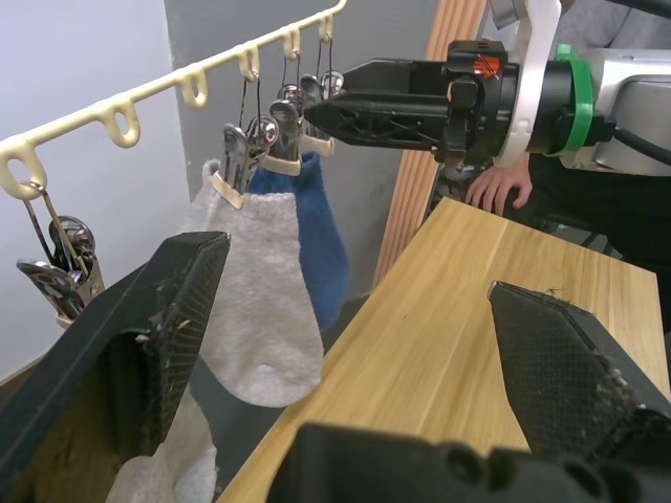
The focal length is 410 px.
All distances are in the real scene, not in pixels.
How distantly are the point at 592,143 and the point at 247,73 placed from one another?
17.1 cm

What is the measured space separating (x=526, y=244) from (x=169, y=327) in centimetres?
51.7

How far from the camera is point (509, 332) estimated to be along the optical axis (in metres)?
0.099

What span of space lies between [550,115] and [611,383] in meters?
0.171

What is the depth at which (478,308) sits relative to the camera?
42.1 cm

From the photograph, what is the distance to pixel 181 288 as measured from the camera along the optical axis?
71 mm

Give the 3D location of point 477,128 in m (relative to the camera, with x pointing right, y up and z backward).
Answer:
(0.070, 0.060, -0.201)

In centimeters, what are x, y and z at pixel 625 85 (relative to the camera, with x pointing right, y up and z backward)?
(13.6, 7.7, -18.9)

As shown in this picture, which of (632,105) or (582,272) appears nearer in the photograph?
(632,105)

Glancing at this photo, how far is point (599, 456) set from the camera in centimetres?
6.5

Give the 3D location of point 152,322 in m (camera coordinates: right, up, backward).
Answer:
(-0.028, -0.011, -0.064)

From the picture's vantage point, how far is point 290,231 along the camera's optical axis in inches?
8.37

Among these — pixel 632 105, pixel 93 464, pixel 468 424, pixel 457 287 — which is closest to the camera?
pixel 93 464

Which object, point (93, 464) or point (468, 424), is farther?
point (468, 424)

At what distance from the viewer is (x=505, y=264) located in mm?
476

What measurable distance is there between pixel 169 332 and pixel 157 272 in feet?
0.043

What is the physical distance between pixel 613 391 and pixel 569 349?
0.43 inches

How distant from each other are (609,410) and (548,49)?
0.178 metres

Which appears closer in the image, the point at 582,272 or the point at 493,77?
the point at 493,77

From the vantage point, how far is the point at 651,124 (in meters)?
0.189

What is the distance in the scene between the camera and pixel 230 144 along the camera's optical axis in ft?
0.609

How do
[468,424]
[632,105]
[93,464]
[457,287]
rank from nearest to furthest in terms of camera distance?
[93,464], [632,105], [468,424], [457,287]

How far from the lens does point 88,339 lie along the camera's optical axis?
60 millimetres
